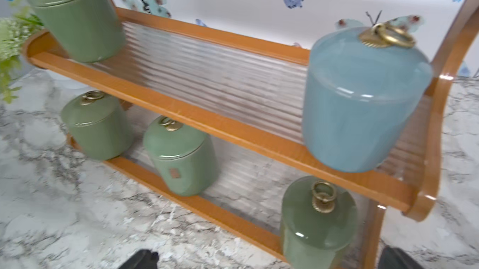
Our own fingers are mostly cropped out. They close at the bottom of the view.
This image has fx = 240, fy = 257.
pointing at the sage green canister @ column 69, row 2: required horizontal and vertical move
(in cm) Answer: Left by 21.2 cm and up by 8.8 cm
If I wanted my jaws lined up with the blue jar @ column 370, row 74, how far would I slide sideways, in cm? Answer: Right by 5.7 cm
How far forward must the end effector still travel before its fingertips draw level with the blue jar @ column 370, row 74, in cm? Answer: About 7.5 cm
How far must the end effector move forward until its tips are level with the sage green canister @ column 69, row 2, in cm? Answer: About 21.7 cm
